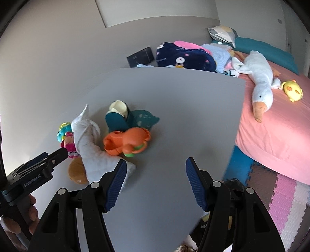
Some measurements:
The dark blue blanket at pixel [183, 57] vs the orange toy at pixel [126, 144]: is the first one nearer the camera? (Y/N)
N.
The table at pixel [186, 116] vs pixel [103, 89]: is the first one nearer the camera? (Y/N)
Y.
Pixel [72, 157] vs pixel [134, 229]: is the first one nearer the camera? (Y/N)
N.
Pixel [171, 167] vs pixel [165, 39]: is the first one nearer the camera? (Y/N)
Y.
Pixel [181, 222] vs pixel [200, 73]: is the first one nearer the camera? (Y/N)
Y.
